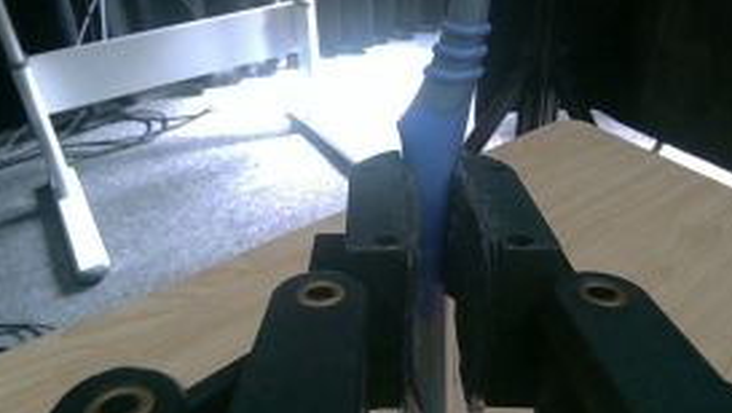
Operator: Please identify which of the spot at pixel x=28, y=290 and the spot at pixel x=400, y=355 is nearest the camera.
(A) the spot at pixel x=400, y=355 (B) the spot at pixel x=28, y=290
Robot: A
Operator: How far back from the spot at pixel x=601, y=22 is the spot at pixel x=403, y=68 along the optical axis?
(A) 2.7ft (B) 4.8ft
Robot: A
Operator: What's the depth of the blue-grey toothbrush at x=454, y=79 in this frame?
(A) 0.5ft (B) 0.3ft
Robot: B
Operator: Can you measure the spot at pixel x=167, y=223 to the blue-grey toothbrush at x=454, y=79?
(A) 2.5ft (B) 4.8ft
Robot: B
